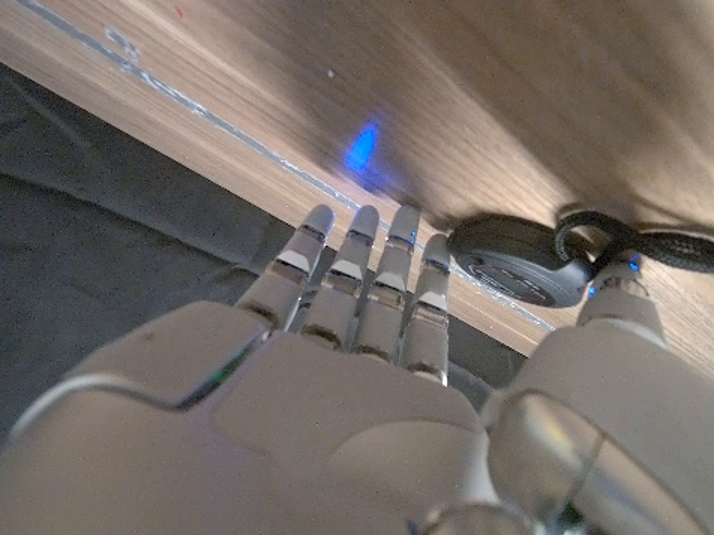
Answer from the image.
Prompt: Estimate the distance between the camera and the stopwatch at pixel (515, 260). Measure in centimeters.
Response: 12.2 centimeters

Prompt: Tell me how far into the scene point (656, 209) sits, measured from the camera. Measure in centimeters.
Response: 8.8 centimeters

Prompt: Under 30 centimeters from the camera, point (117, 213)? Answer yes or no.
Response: No

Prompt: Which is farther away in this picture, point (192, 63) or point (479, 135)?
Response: Point (192, 63)

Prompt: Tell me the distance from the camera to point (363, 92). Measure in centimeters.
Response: 11.2 centimeters

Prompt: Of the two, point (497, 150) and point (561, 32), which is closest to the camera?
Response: Point (561, 32)

